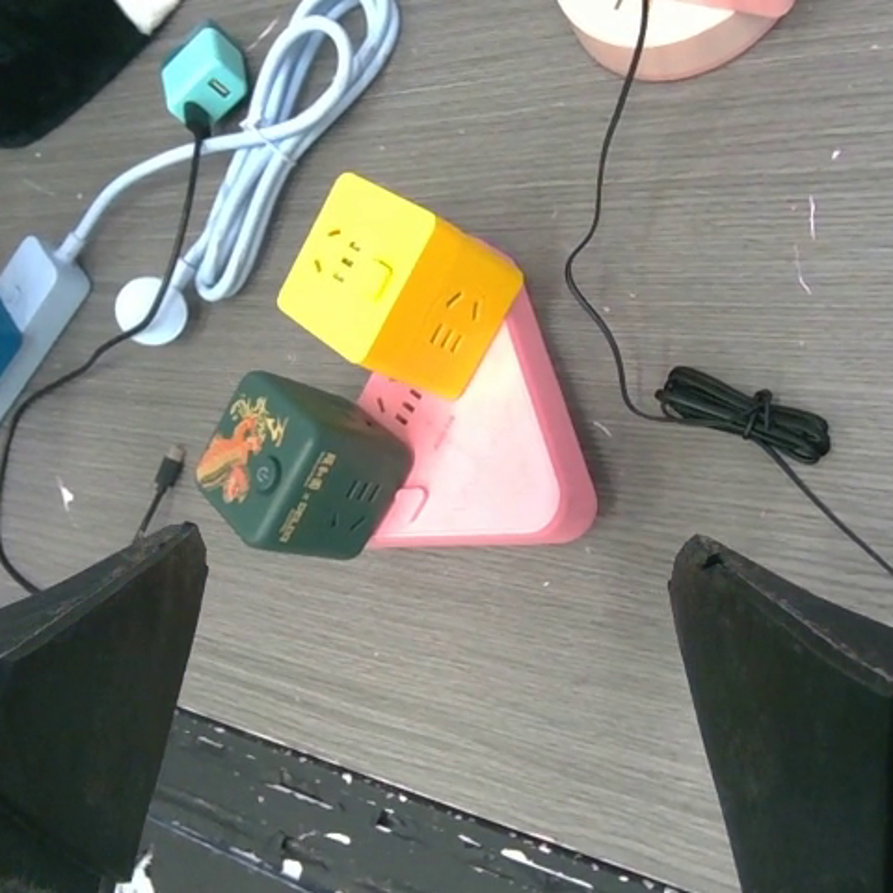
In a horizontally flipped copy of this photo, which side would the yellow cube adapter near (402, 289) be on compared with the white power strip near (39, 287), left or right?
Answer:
Left
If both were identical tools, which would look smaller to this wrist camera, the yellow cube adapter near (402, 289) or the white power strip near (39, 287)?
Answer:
The white power strip
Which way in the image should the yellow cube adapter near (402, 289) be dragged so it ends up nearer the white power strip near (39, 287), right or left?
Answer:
Left
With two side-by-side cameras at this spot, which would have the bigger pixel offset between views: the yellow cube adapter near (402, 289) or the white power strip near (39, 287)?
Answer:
The yellow cube adapter
